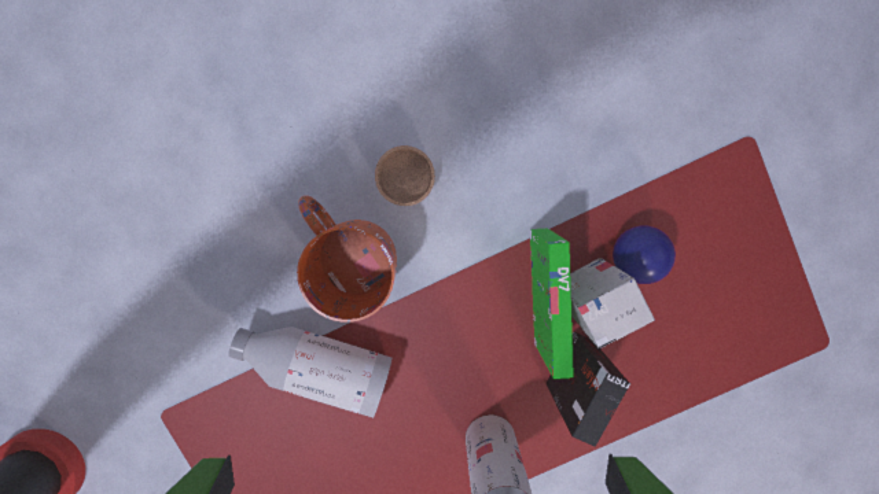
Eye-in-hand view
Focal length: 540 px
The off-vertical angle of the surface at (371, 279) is 90 degrees.
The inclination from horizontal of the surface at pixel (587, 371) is 90 degrees.
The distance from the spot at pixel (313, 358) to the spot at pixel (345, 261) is 10.0 centimetres.
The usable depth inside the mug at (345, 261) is 7.6 centimetres.
